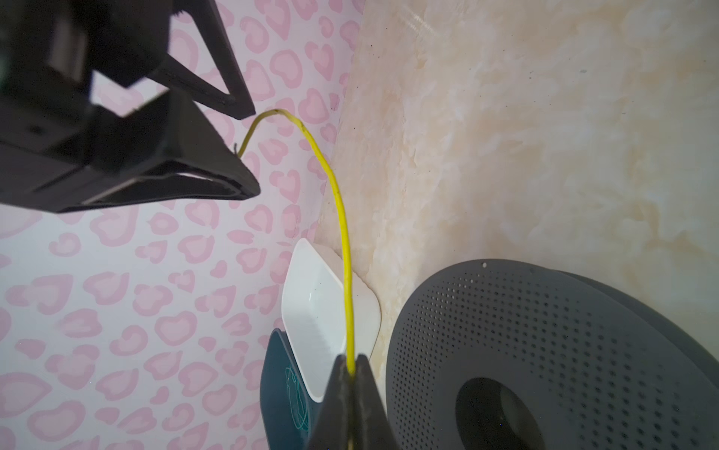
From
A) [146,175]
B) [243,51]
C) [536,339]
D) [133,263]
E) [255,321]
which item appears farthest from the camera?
[255,321]

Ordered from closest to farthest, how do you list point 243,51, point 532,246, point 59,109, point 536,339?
point 59,109
point 536,339
point 532,246
point 243,51

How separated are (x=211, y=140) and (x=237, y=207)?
0.487 m

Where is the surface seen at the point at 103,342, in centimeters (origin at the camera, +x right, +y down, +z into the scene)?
(-45.9, 20.4, 46.8)

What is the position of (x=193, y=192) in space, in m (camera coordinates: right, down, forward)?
(-0.077, -0.015, 0.124)

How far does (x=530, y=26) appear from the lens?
0.243m

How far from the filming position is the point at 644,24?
6.94 inches

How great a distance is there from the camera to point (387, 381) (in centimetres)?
23.4

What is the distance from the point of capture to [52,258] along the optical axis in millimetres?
422

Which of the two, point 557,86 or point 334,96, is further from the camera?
point 334,96

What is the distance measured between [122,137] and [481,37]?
1.155 feet

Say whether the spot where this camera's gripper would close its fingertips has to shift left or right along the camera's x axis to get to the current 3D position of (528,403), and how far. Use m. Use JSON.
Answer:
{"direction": "right", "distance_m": 0.102}

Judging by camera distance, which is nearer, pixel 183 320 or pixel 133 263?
pixel 133 263

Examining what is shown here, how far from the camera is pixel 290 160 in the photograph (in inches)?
22.82

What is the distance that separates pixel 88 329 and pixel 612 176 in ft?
2.445

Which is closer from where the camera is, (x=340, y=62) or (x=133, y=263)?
(x=133, y=263)

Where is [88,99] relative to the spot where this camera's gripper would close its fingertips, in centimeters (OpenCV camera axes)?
(-6.3, -7.9, -3.3)

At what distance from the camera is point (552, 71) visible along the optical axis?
0.723 feet

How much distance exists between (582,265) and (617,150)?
79 mm

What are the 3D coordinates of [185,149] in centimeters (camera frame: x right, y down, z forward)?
(-5.1, -2.2, 7.7)

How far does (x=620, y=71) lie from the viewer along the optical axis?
183mm

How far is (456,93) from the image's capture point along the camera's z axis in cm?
30.6

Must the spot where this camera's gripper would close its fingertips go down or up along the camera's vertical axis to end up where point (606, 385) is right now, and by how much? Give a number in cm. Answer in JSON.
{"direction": "down", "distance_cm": 1.9}

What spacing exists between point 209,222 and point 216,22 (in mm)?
474

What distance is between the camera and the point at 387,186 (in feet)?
1.286

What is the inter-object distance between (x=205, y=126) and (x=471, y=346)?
19.5 cm

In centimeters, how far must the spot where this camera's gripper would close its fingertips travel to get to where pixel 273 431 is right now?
50.9
